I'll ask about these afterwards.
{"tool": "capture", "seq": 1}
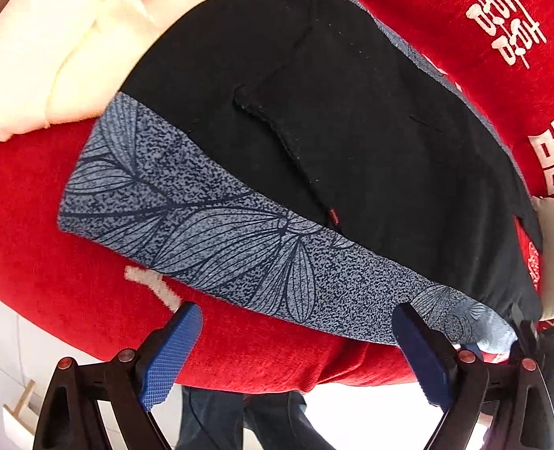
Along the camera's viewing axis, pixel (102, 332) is 4.7 inches out.
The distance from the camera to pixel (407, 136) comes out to 7.0 inches.
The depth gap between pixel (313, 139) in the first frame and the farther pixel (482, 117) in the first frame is 6.2 inches.
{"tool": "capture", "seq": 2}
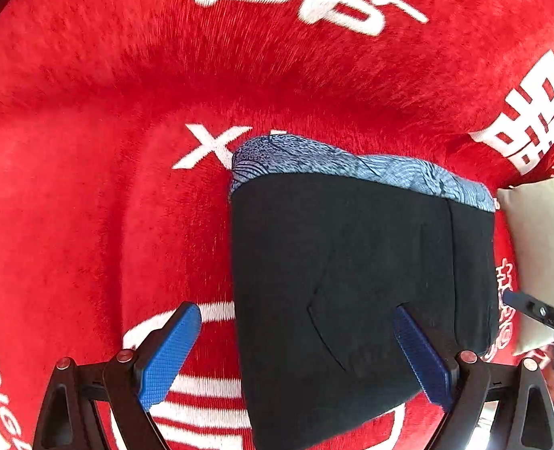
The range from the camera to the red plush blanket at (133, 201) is 7.7 inches.
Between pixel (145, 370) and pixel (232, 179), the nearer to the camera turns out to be pixel (145, 370).
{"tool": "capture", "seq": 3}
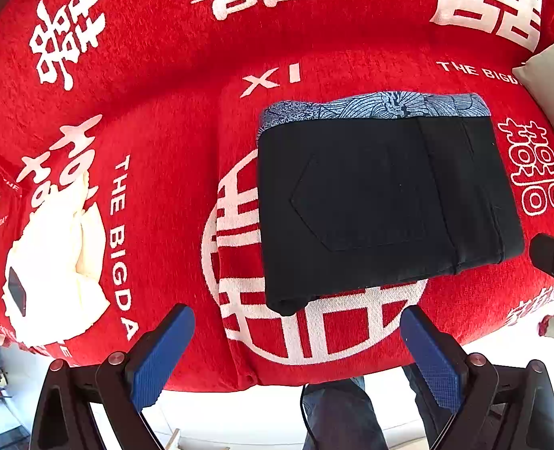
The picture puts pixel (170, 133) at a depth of 14.6 inches.
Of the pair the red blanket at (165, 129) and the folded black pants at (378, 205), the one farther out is the red blanket.
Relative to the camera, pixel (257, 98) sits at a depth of 14.0 inches.
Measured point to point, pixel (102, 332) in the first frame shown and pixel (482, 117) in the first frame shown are 22.4 inches apart.
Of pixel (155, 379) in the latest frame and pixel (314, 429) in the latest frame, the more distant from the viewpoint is pixel (314, 429) in the latest frame.
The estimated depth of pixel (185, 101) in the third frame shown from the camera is 15.2 inches.
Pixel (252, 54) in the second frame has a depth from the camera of 6.5 inches.
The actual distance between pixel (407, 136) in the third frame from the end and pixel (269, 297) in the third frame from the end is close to 6.5 inches.
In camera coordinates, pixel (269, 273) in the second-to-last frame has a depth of 5.4 inches.
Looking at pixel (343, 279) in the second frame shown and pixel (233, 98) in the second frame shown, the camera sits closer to pixel (343, 279) in the second frame shown.
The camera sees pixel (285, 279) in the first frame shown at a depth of 5.3 inches.
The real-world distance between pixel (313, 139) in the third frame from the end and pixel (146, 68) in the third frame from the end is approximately 4.3 inches.
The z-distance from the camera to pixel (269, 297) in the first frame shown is 5.2 inches.
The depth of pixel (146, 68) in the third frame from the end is 4.1 inches.
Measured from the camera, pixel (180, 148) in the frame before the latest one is 8.3 inches away.
